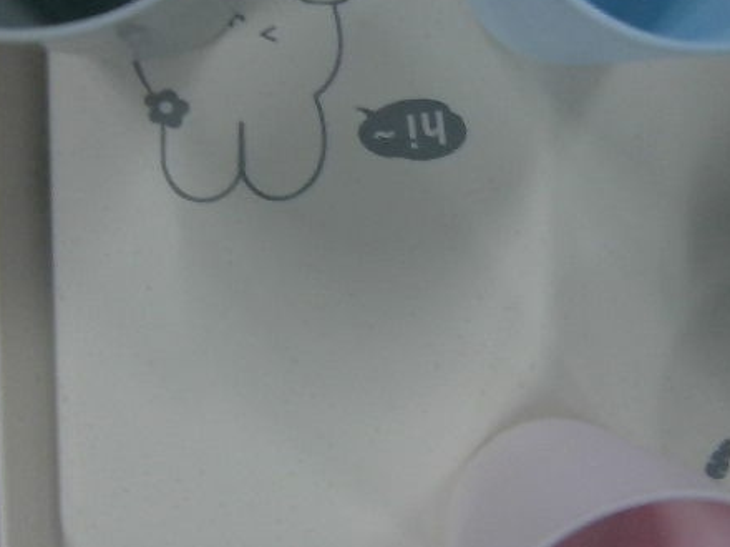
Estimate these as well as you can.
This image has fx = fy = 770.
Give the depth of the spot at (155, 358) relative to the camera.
20.5 cm.

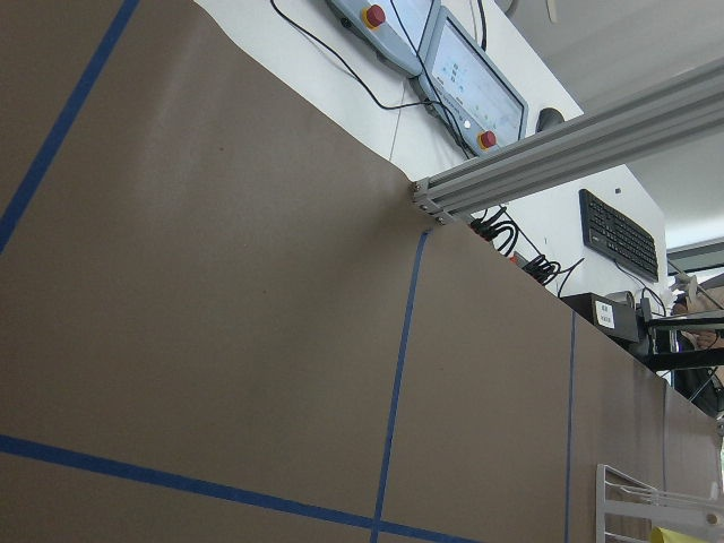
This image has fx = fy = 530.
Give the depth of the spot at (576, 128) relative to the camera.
51.8 cm.

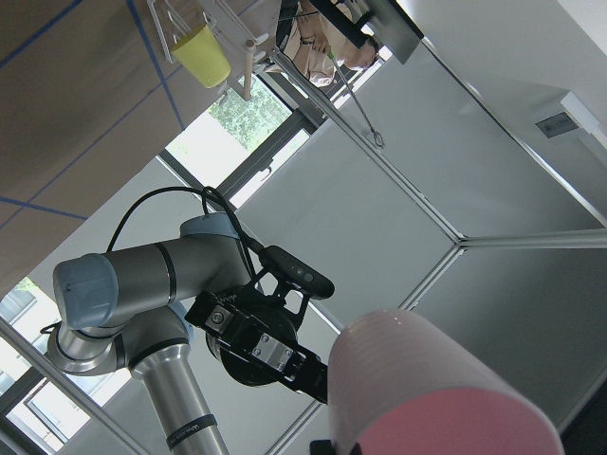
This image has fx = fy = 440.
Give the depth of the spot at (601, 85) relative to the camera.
218.2 cm.

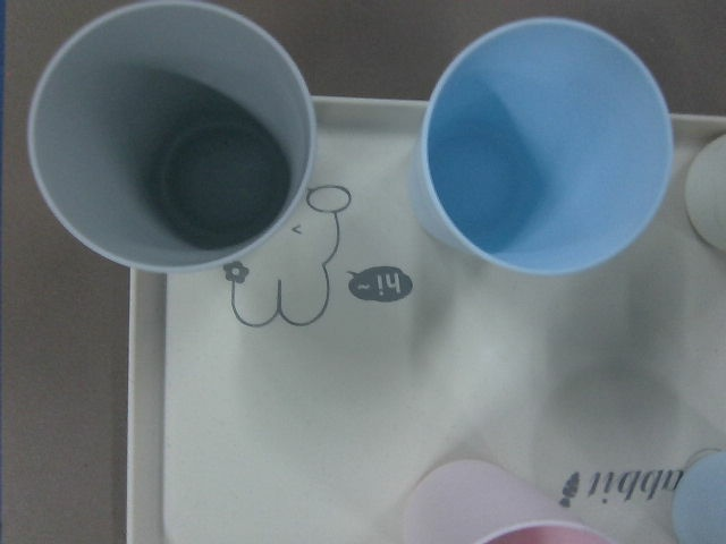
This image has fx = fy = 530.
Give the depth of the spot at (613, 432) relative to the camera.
24.6 cm.

